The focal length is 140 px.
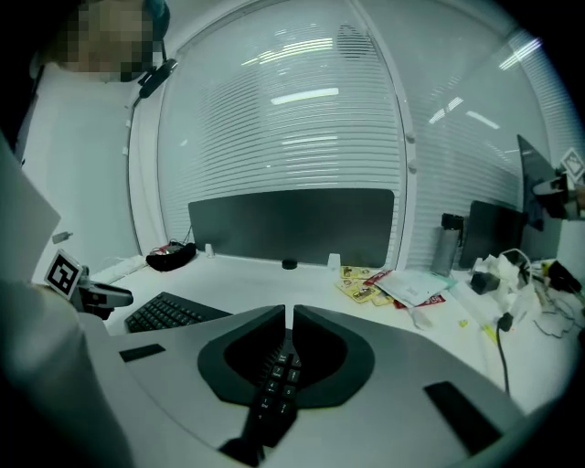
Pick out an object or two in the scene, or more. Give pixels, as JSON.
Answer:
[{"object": "bottle", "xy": [445, 244]}]

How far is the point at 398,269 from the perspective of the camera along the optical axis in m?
0.377

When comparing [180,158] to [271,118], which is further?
[180,158]

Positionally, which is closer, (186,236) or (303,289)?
(303,289)

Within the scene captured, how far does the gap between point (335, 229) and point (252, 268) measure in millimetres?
301

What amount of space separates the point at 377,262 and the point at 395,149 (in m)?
0.353

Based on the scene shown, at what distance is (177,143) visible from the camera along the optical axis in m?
0.532

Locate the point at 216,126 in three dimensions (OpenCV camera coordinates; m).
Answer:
(-0.316, -0.472, 0.455)

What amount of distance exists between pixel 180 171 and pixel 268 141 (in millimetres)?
516

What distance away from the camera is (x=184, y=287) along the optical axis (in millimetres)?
352

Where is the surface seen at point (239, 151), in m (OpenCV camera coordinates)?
(-0.189, -0.323, 0.455)

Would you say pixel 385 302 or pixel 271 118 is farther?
pixel 271 118

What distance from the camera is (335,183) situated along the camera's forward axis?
1.294ft

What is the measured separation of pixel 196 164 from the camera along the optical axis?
20.74 inches

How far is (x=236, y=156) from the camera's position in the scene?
0.464m

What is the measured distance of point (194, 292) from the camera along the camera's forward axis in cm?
33.0

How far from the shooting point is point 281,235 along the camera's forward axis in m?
0.453

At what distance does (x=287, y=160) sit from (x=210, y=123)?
0.425m
